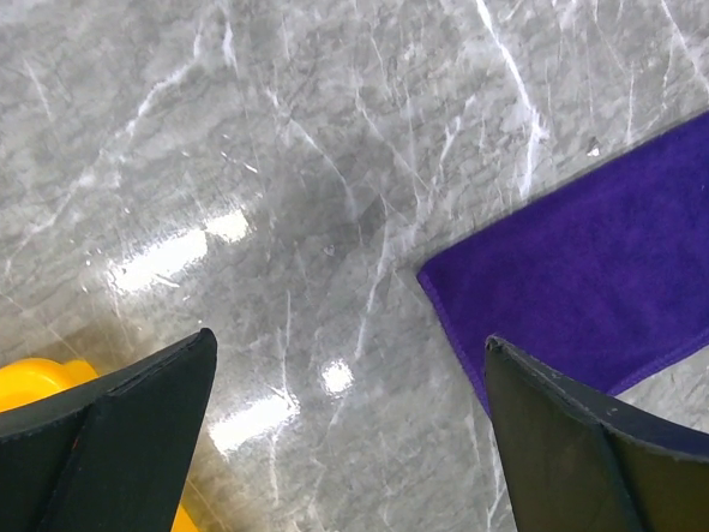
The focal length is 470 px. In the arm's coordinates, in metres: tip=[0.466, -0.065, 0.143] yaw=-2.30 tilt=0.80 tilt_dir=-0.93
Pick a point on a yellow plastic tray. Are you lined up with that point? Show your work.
Yellow plastic tray: at (23, 383)
Spot straight below the gripper: (315, 299)
Gap right in the picture ≈ -0.126 m
Gap up in the picture ≈ -0.025 m
Picture right, in the arm's axes = (cos(yaw), sin(yaw)) = (cos(-2.30), sin(-2.30)) = (-0.666, -0.746)
Picture up, in the arm's axes = (-sin(yaw), cos(yaw)) = (0.746, -0.666)
Move = gap right × picture right + gap up × picture up = -0.126 × (-0.666, -0.746) + (-0.025) × (0.746, -0.666) = (0.065, 0.111) m
Target = tip + move = (0.466, -0.065) + (0.065, 0.111) = (0.531, 0.046) m
Distance to move = √(0.065² + 0.111²) = 0.129 m
Lined up (within 0.02 m)? 0.129 ≥ 0.02, so no
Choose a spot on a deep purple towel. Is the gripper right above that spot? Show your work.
Deep purple towel: at (617, 275)
Spot straight below the gripper: (315, 299)
Gap right in the picture ≈ 0.196 m
Gap up in the picture ≈ 0.014 m
Picture right, in the arm's axes = (cos(yaw), sin(yaw)) = (cos(-2.30), sin(-2.30)) = (-0.666, -0.746)
Picture up, in the arm's axes = (-sin(yaw), cos(yaw)) = (0.746, -0.666)
Move = gap right × picture right + gap up × picture up = 0.196 × (-0.666, -0.746) + 0.014 × (0.746, -0.666) = (-0.120, -0.156) m
Target = tip + move = (0.466, -0.065) + (-0.120, -0.156) = (0.346, -0.221) m
Distance to move = √((-0.120)² + (-0.156)²) = 0.197 m
Lined up (within 0.02 m)? 0.197 ≥ 0.02, so no
